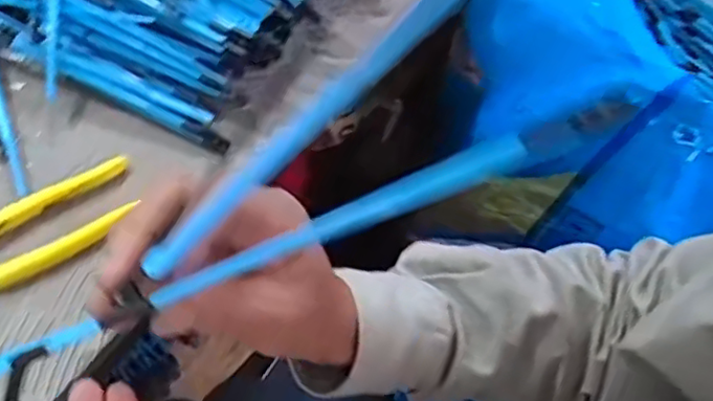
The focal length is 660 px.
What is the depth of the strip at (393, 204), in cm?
22.2
